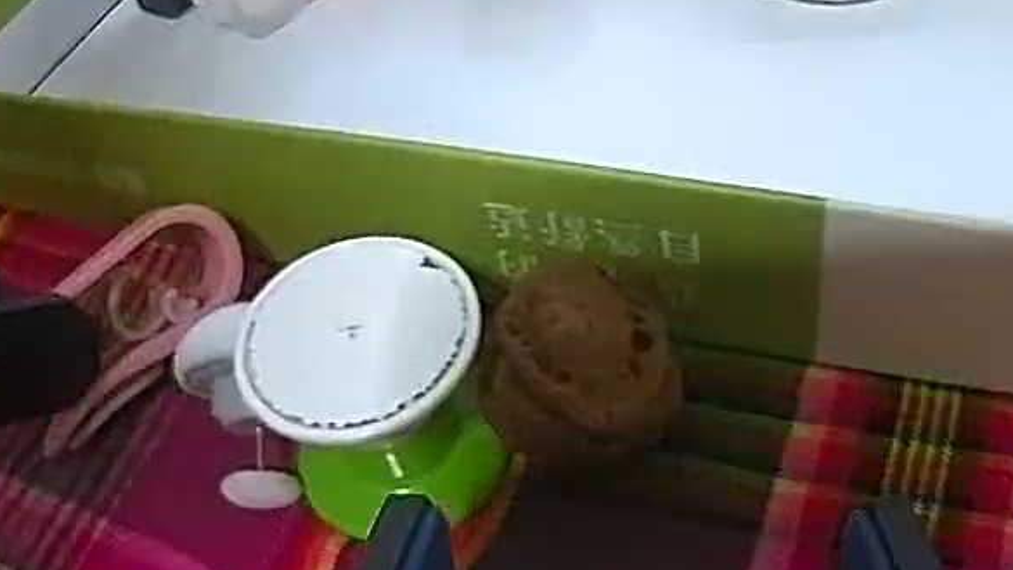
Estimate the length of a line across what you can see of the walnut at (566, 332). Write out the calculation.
True span ~ 3.0 cm
Edges: (546, 258), (603, 467)
Apparent span = sqrt((603 - 546)**2 + (467 - 258)**2) = 217 px
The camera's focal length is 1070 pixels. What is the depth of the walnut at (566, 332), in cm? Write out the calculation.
Depth = focal length * true span / apparent span = 1070 * 3.0 / 217 = 14.8 cm
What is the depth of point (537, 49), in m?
0.23
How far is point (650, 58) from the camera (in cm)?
22.0
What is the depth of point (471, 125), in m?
0.21
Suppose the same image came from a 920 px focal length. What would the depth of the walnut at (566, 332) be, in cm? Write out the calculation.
Depth = focal length * true span / apparent span = 920 * 3.0 / 217 = 12.7 cm
